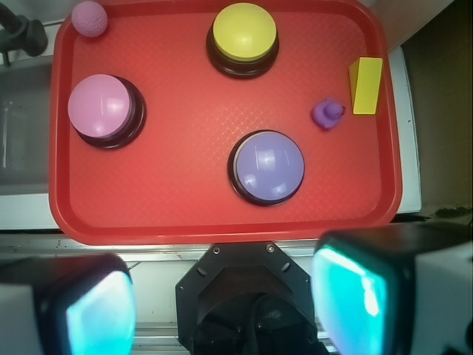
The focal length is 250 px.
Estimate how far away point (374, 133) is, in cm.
30.0
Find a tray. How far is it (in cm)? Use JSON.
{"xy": [186, 214], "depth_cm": 28.6}
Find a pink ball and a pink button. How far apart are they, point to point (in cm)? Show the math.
Pink ball: pixel (89, 18), depth ~ 26.0 cm
Pink button: pixel (102, 107), depth ~ 25.4 cm
Gap across the image ~ 11.1 cm
Depth gap = 26.0 - 25.4 = 0.6 cm
Distance = sqrt(gap across the image**2 + depth gap**2) = sqrt(11.1**2 + 0.6**2) = 11.1 cm
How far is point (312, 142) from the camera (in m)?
0.295
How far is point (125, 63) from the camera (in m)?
0.292
